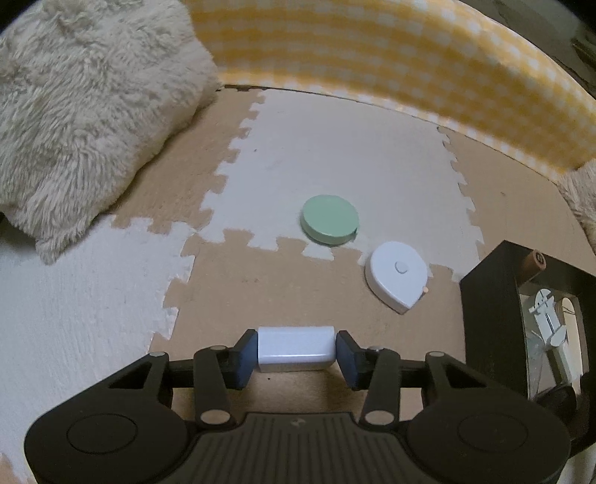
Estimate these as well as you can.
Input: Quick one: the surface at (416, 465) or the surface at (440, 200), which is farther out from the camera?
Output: surface at (440, 200)
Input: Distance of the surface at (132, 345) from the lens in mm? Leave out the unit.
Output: 180
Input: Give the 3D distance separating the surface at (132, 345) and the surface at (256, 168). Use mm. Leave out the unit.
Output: 208
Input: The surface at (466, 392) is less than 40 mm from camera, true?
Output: No
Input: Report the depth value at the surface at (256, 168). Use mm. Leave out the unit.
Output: 276
